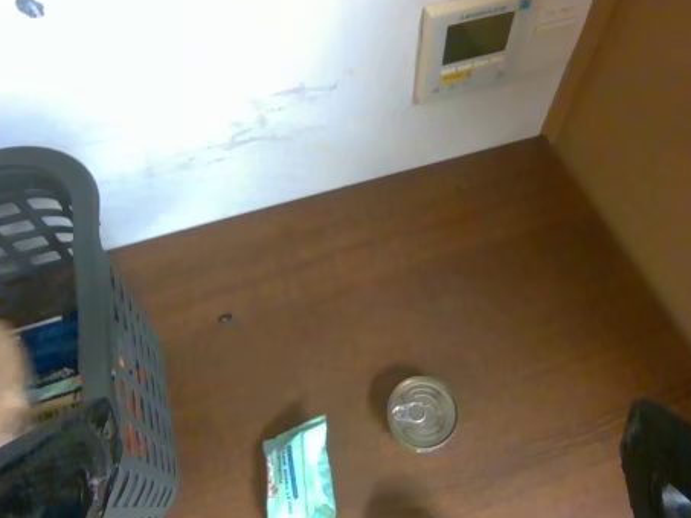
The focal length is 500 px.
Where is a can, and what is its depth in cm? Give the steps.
Position in the image: (424, 416)
Opposite edges: (422, 377), (422, 451)
Apparent size = 451 − 377 = 74 px
True size ≈ 7.5 cm
Depth = focal length × true size / apparent size = 500 × 7.5 / 74 = 50.7 cm
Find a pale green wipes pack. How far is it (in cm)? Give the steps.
Position in the image: (298, 466)
Opposite edges: (268, 472), (328, 466)
Apparent size = √((328 − 268)² + (472 − 466)²) = 60 px
True size ≈ 6.0 cm
Depth = focal length × true size / apparent size = 500 × 6.0 / 60 = 50.0 cm
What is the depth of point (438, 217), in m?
0.692
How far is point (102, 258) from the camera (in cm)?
33.8
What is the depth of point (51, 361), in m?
0.475
